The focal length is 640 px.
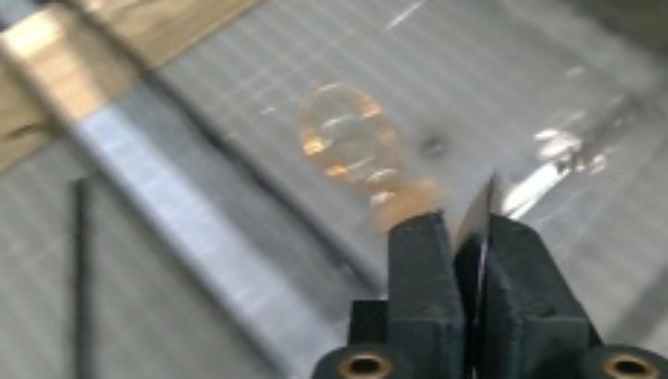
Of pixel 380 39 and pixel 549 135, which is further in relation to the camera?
pixel 380 39

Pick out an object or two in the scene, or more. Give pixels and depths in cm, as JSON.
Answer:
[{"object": "blurred spoon bowl", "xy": [348, 141], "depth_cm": 24.7}]

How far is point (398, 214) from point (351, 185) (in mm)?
21

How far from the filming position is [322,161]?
0.800ft

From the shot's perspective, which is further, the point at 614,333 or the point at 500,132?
the point at 500,132

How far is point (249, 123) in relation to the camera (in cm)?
25.7

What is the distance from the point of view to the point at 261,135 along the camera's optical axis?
0.254m

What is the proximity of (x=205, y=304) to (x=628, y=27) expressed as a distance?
0.625ft

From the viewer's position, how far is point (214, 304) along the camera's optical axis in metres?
0.216

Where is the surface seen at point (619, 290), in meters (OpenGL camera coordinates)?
(0.096, -0.034, -0.202)

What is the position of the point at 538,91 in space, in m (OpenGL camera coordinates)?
(0.083, 0.039, -0.250)

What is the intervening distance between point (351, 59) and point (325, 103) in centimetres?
2.5

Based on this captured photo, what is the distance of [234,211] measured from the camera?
9.31 inches

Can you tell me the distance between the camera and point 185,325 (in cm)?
21.3

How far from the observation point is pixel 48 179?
0.251 metres

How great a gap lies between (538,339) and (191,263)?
16.9 centimetres

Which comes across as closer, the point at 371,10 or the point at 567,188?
the point at 567,188

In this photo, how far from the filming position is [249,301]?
0.216 metres
